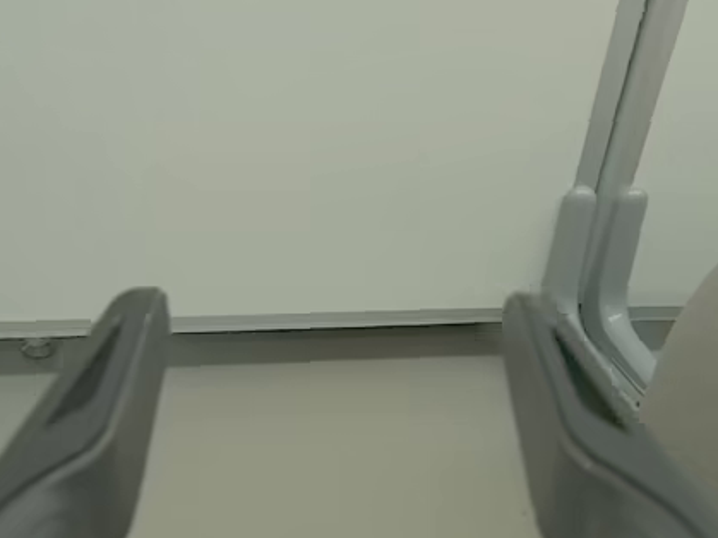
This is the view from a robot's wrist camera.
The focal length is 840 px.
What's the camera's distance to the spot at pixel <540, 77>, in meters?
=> Looks like 0.890 m.
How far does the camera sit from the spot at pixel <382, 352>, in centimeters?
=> 103.8 cm, roughly.
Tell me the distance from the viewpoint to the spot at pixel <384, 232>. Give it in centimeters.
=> About 92.8 cm from the camera.
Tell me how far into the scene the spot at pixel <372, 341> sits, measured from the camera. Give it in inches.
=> The depth is 41.6 in.
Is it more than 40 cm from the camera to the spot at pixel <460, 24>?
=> Yes
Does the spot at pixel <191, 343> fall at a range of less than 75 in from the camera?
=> Yes
